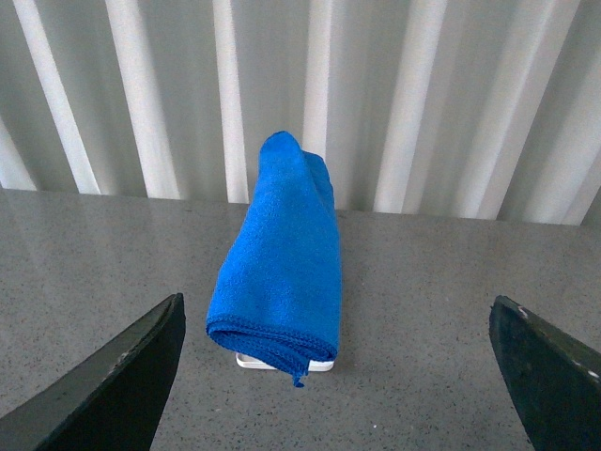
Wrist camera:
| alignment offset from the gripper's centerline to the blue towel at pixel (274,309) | 2.8cm to the left / 13.0cm down |
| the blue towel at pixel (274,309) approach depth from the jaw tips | 14.6cm |
